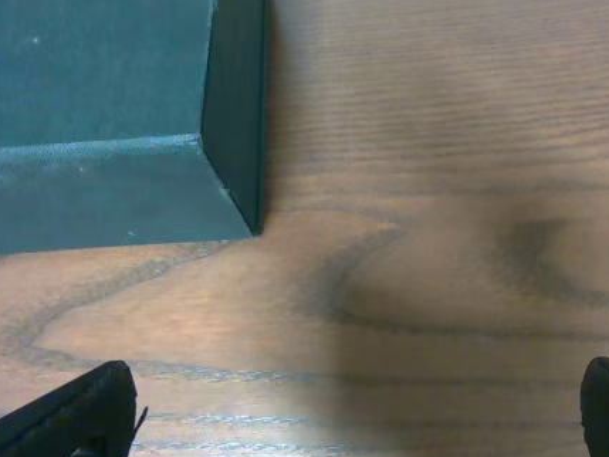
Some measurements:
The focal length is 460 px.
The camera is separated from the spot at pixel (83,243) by 232 millimetres.
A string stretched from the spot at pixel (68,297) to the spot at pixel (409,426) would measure 170 millimetres.
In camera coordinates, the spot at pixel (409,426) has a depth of 189 millimetres.
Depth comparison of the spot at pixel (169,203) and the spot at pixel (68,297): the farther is the spot at pixel (68,297).
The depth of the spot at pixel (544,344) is 192 millimetres.
